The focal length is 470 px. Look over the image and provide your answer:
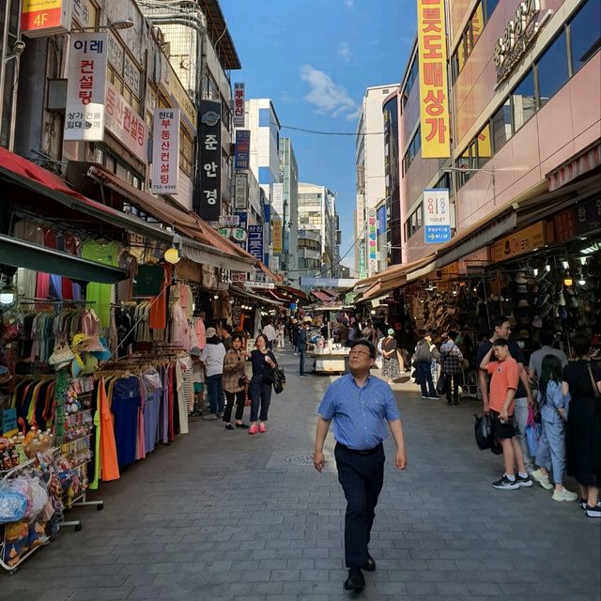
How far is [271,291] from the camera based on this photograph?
26.0 m

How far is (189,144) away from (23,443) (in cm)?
1549

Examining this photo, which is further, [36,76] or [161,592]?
[36,76]

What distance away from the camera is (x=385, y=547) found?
4055mm

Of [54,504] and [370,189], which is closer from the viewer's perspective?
[54,504]

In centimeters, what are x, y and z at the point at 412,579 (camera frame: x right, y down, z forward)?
(85, 211, 352)

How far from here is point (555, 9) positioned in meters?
9.80

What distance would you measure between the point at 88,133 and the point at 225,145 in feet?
55.2

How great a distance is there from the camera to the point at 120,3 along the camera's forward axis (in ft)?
37.5

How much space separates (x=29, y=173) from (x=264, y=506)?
4.36 meters

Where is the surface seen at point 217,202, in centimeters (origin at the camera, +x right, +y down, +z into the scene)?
(-324, -383, 1819)

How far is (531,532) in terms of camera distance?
4.26 metres

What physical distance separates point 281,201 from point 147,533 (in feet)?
181

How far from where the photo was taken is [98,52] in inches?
343

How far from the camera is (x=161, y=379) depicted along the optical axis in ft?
23.8

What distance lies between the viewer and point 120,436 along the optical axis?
232 inches

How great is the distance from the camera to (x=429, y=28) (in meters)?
17.5

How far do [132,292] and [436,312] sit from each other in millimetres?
10550

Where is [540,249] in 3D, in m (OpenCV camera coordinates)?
(3.83, -0.82, 7.44)

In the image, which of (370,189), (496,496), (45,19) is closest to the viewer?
(496,496)

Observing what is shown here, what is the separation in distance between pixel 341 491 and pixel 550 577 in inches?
95.0

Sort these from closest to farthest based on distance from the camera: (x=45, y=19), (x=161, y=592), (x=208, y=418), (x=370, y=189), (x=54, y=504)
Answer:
(x=161, y=592)
(x=54, y=504)
(x=45, y=19)
(x=208, y=418)
(x=370, y=189)

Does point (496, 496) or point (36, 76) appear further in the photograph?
point (36, 76)
